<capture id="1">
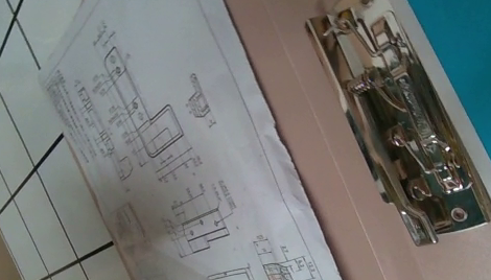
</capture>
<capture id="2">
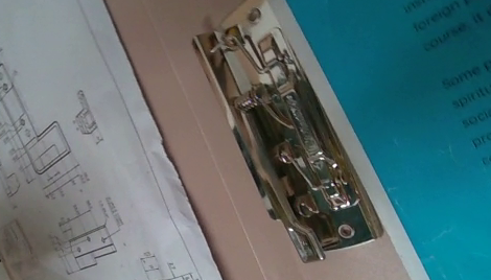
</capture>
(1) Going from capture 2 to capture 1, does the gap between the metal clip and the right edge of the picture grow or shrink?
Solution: shrink
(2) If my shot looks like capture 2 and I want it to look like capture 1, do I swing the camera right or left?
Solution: left
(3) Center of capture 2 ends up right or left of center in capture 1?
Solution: right
